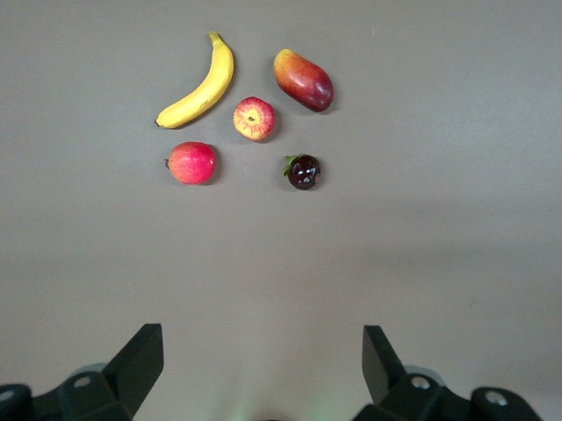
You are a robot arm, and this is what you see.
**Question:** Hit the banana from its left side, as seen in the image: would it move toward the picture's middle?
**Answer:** Yes.

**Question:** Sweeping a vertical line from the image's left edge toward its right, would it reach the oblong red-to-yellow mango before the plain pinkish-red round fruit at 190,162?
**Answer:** No.

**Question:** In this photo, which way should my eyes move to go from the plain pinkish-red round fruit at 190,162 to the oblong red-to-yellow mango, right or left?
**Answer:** Right.

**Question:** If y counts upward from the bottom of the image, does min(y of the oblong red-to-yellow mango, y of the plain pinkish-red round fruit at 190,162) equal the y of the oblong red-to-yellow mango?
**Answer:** No.

